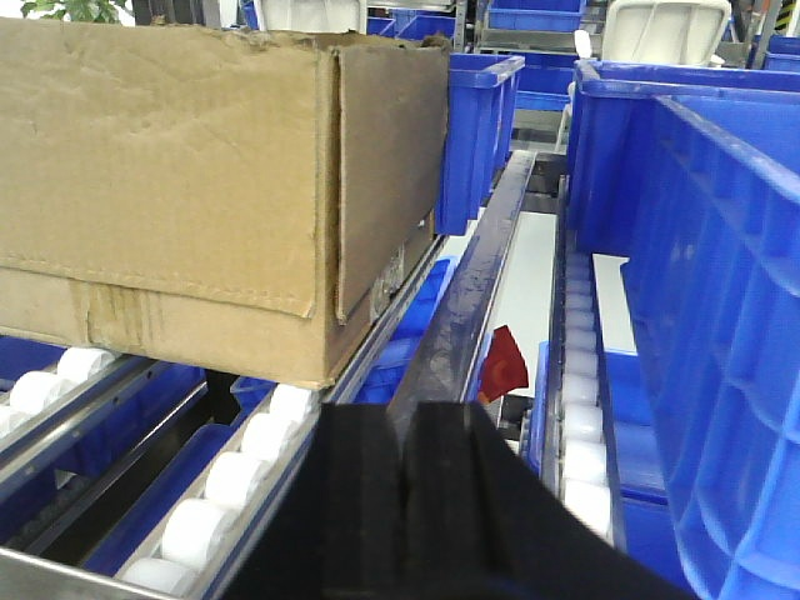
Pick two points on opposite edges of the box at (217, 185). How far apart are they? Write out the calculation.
Physical size ≈ 19.5 cm
Endpoints: (209, 367), (225, 32)
Apparent size = √((225 - 209)² + (367 - 32)²) = 335 px
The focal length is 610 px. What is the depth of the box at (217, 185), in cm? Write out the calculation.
Depth = focal length × physical size / apparent size = 610 × 19.5 / 335 = 35.5 cm
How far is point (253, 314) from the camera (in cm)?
35.6
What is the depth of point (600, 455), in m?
0.339
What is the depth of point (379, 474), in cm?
9.2
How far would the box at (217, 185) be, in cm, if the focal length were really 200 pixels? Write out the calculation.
Depth = focal length × physical size / apparent size = 200 × 19.5 / 335 = 11.6 cm
